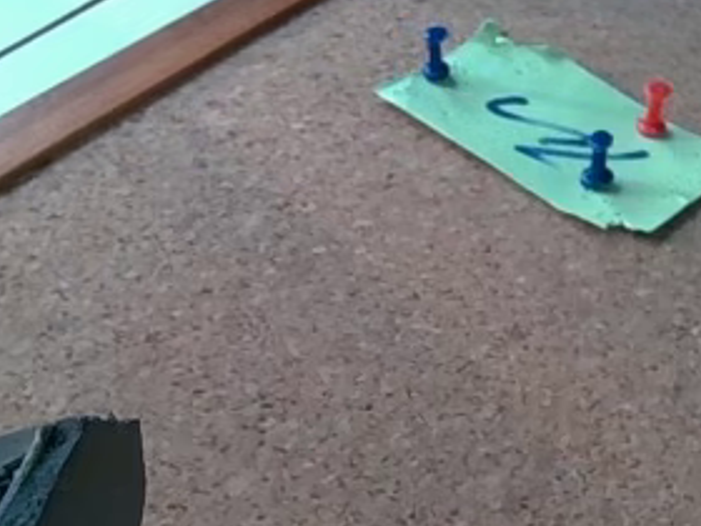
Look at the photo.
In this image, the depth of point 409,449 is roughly 6.9 inches.
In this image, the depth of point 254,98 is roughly 10.0 inches.
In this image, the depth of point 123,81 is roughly 9.8 inches.
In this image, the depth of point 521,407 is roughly 7.3 inches.
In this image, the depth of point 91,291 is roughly 7.9 inches.
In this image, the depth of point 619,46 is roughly 11.2 inches.
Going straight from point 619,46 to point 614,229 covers 3.2 inches.
